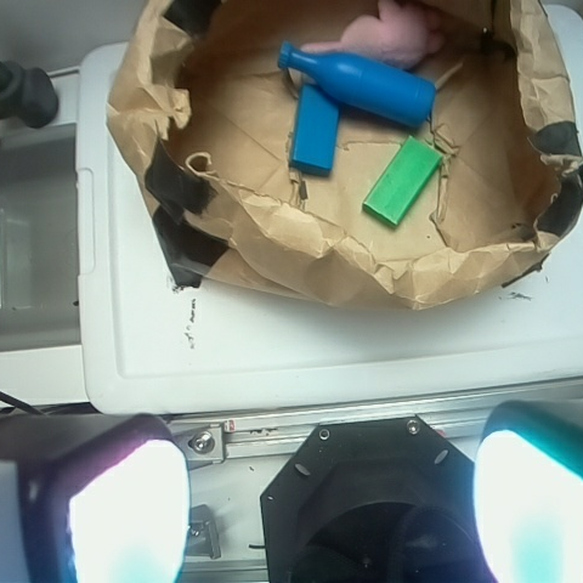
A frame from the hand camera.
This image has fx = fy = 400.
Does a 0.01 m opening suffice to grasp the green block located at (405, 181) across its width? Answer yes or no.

No

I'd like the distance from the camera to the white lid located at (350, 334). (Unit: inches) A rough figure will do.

Depth: 11 in.

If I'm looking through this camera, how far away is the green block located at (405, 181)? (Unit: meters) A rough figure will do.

About 0.29 m.

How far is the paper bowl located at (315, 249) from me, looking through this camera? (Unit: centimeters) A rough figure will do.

Somewhere near 18 cm.

